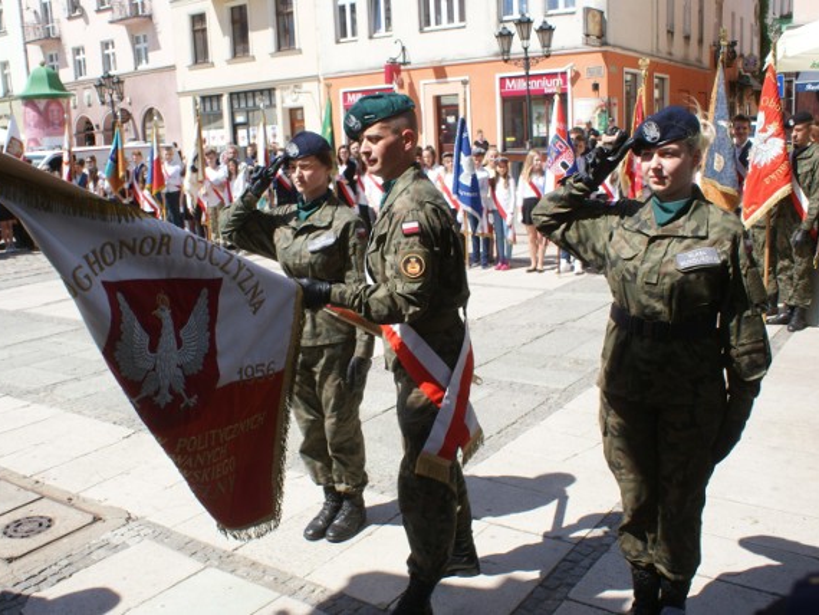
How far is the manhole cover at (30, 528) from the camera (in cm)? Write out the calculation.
Edges: (1, 533), (53, 520)
Actual span ~ 29.9 cm
Span in pixels = sqrt((53 - 1)**2 + (533 - 520)**2) = 54 px
Focal length ~ 830 px
Distance = focal length * actual span / span in pixels = 830 * 29.9 / 54 = 459.6 cm
